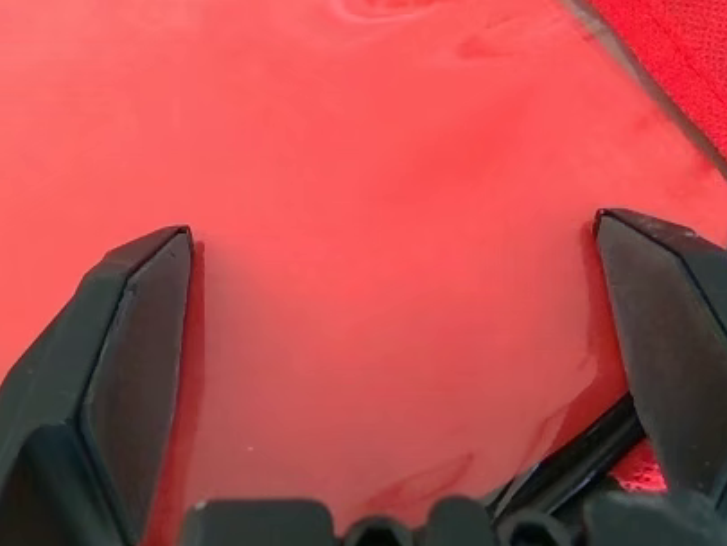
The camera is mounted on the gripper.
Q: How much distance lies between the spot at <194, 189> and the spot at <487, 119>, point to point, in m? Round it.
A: They're about 0.06 m apart.
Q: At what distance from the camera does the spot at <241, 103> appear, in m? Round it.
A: 0.14 m.
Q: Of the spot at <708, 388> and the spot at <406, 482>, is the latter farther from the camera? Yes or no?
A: Yes.
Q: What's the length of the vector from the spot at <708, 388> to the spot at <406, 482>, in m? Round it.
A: The distance is about 0.05 m.
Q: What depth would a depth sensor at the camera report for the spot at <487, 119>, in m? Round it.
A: I'd estimate 0.13 m.
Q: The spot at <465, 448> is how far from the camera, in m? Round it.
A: I'd say 0.11 m.
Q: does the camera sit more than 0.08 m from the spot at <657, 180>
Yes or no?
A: Yes.
